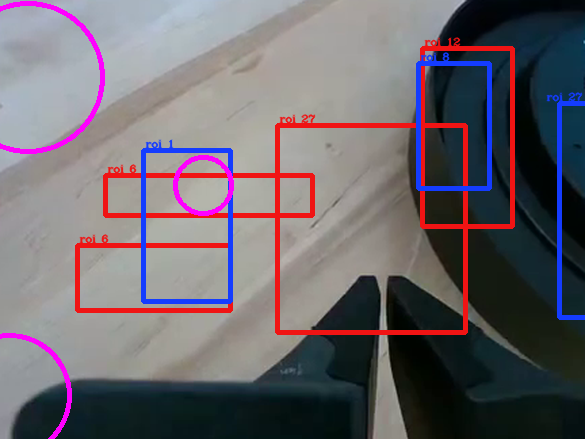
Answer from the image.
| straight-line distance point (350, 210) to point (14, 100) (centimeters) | 15.5 |
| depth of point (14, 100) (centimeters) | 20.1 |
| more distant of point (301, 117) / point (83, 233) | point (301, 117) |
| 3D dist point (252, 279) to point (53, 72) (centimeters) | 13.8 |
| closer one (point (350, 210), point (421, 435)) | point (421, 435) |
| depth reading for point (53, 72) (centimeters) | 21.0 |
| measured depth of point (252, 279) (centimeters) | 16.8 |
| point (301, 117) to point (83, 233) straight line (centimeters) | 10.4 |
